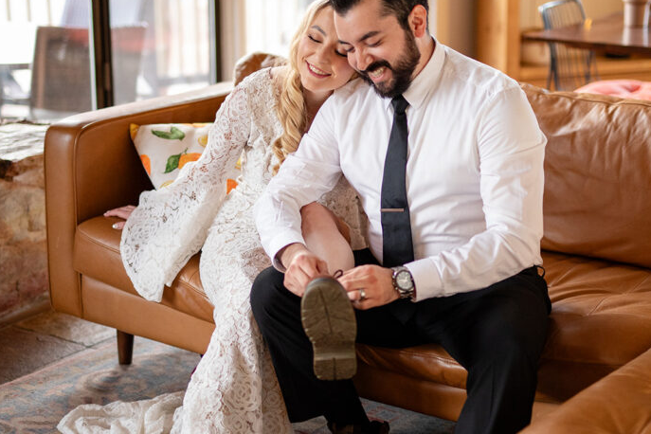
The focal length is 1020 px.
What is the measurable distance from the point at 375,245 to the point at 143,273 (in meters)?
0.63

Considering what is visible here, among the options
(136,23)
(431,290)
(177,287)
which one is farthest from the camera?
(136,23)

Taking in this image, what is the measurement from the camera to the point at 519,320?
6.47ft

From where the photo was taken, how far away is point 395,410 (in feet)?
8.83

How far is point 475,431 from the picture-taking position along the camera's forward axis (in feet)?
6.09

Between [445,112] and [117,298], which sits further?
[117,298]

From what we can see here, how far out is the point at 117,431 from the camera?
2.48 metres

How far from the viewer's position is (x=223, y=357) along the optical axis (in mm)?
2221

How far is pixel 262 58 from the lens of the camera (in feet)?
10.1

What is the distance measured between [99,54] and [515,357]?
9.65 feet

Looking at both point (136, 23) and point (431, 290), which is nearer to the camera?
point (431, 290)

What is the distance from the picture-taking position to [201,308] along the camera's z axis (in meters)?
2.52

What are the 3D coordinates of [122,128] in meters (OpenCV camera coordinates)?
(-0.57, -0.25, 2.87)

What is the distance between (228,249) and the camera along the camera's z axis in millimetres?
2466

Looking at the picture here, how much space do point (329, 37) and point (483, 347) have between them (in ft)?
2.69

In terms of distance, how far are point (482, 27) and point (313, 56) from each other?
357cm

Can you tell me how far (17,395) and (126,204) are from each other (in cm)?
60

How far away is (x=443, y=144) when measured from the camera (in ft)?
7.21

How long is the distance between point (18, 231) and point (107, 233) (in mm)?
804

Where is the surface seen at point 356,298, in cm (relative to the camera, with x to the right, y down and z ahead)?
(6, 16, 203)

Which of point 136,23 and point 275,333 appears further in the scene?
point 136,23

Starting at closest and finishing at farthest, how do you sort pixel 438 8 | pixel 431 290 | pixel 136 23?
pixel 431 290 < pixel 136 23 < pixel 438 8

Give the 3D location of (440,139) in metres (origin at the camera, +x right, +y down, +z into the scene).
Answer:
(0.25, -0.17, 2.20)
